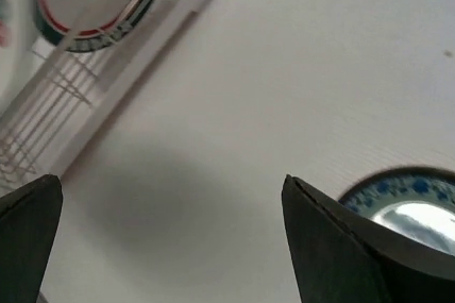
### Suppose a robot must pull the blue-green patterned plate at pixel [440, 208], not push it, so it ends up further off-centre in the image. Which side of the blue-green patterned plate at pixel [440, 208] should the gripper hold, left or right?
Right

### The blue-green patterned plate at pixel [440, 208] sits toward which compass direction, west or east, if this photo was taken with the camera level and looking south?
West

